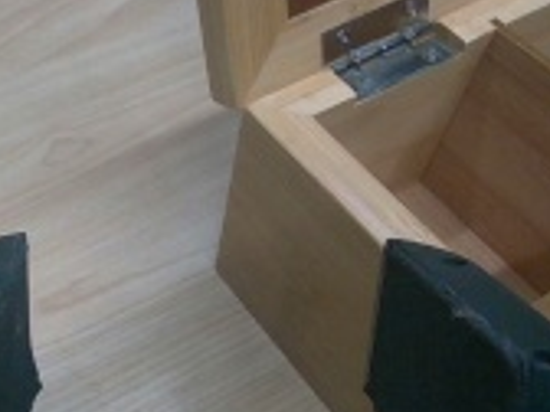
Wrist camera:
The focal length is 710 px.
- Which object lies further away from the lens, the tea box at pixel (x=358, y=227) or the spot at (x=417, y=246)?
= tea box at pixel (x=358, y=227)
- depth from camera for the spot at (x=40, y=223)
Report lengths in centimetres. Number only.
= 23.9
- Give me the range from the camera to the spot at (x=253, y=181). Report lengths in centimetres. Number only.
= 19.4
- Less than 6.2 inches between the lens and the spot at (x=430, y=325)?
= Yes.
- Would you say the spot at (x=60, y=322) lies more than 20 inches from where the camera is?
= No.
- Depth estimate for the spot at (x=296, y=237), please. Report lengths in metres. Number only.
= 0.189
